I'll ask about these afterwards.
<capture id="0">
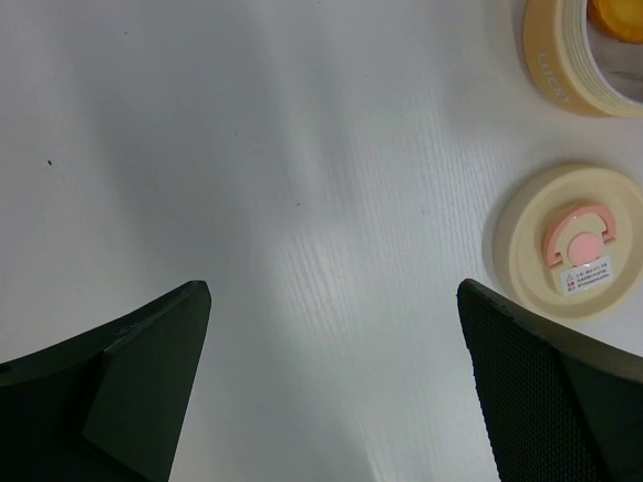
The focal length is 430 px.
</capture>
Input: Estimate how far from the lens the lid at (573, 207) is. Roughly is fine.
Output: 0.29 m
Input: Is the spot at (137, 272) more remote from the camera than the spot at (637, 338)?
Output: no
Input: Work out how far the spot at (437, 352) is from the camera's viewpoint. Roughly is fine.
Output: 0.32 m
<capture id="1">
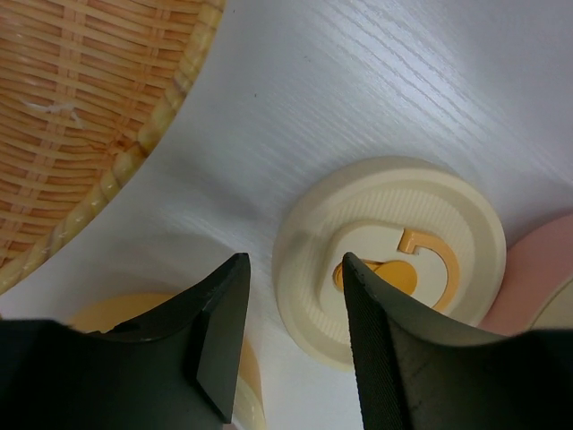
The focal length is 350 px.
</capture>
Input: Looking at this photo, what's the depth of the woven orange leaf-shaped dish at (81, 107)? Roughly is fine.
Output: 0.13 m
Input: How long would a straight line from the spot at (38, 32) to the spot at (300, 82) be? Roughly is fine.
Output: 0.10 m
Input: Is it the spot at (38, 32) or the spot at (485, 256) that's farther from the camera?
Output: the spot at (485, 256)
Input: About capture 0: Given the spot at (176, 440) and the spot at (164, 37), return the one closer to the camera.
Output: the spot at (176, 440)
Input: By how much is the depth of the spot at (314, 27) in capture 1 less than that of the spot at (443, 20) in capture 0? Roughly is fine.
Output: 0.13 m
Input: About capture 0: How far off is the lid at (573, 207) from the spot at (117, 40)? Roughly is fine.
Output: 0.31 m
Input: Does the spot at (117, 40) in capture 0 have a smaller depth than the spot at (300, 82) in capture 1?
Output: no
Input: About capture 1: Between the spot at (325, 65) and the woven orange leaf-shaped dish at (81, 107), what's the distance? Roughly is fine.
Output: 0.10 m
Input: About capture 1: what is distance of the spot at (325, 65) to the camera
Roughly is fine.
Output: 0.14 m
